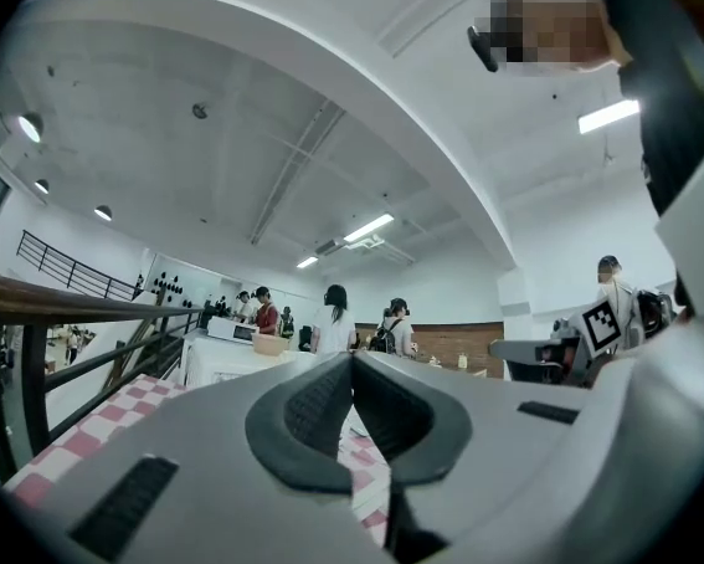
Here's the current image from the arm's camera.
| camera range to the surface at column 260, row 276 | 543.3 cm. |
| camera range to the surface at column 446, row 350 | 295.8 cm. |
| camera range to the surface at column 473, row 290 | 281.3 cm. |
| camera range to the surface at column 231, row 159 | 254.3 cm. |
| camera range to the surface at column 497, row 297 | 248.2 cm. |
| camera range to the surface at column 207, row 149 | 227.1 cm. |
